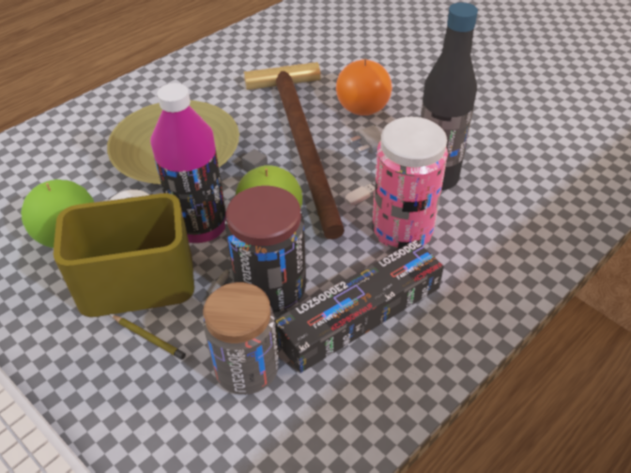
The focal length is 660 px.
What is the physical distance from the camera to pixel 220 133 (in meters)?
0.90

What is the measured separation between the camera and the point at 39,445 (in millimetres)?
597

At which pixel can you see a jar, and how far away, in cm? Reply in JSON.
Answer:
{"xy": [408, 181], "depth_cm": 68.0}

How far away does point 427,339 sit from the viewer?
68.5 cm

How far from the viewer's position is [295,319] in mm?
655

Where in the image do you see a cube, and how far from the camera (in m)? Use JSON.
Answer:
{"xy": [253, 160], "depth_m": 0.841}

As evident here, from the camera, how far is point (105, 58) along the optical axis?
258.4 centimetres

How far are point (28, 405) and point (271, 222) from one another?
0.28 m

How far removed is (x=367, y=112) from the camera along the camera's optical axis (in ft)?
2.98

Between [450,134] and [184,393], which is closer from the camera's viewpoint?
[184,393]

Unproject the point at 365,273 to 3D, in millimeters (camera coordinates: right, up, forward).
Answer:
(53, -39, 693)

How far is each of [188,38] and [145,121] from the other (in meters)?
1.90

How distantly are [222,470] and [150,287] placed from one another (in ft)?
0.67

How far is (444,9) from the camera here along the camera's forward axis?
113.3 cm

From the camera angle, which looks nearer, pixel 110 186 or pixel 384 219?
pixel 384 219

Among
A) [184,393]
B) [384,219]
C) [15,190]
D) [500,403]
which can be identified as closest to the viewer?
[184,393]

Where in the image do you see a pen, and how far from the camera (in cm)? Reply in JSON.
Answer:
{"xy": [150, 337], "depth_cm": 68.3}

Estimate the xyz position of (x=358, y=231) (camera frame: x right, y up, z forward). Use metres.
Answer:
(0.051, 0.006, 0.788)

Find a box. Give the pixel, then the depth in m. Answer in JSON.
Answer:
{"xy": [357, 305], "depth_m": 0.665}

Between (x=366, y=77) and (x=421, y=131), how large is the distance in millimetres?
228

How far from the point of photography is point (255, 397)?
2.111 feet
